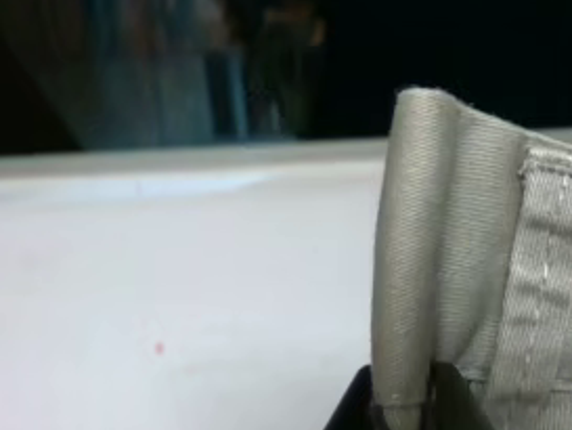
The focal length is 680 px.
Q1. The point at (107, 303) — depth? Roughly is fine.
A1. approx. 30 in

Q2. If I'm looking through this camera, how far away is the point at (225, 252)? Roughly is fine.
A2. approx. 28 in

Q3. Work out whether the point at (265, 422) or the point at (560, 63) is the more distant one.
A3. the point at (265, 422)

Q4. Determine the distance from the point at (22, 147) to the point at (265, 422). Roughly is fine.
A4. approx. 16 in

